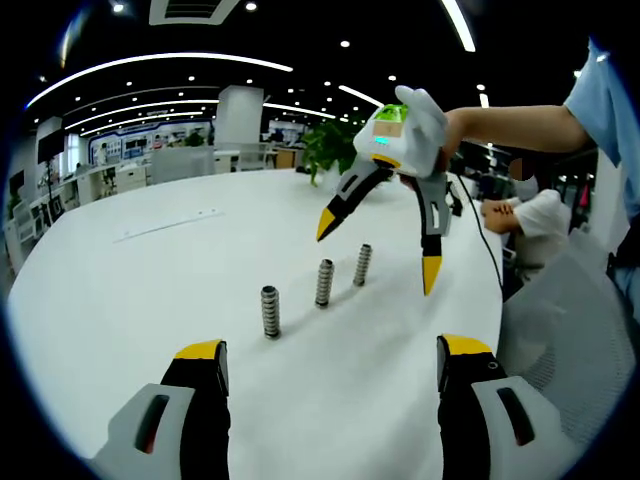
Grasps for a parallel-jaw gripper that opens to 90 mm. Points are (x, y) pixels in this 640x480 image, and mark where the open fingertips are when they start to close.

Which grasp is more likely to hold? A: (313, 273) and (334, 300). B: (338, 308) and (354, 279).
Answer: A

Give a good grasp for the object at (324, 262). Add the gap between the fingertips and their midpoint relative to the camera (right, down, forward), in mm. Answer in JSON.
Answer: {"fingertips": [[304, 291], [343, 281]], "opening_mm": 49, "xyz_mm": [-5, 48, 229]}

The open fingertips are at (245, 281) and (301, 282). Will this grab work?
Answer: No

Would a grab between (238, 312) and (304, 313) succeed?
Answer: Yes

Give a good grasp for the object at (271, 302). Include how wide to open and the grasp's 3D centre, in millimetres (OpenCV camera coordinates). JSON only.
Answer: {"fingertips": [[238, 316], [304, 313]], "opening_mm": 61, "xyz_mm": [-52, 66, 179]}

